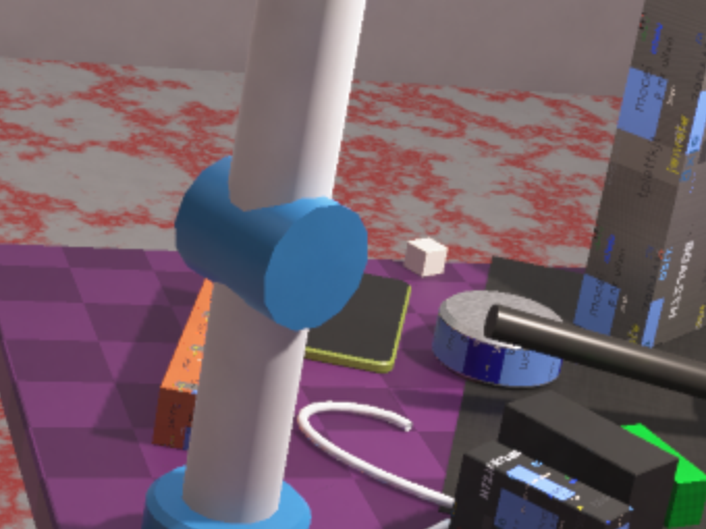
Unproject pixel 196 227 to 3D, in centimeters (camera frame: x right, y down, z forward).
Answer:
(-7.4, -1.8, 92.0)

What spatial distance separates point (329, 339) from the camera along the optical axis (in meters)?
1.250

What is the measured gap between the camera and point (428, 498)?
108.2 centimetres

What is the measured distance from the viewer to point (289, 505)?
98.4 centimetres

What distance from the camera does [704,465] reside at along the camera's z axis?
118.5 cm

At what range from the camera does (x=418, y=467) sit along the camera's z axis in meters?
1.122

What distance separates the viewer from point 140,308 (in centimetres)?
126.8

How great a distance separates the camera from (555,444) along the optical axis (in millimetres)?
1007

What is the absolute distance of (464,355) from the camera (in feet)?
4.057
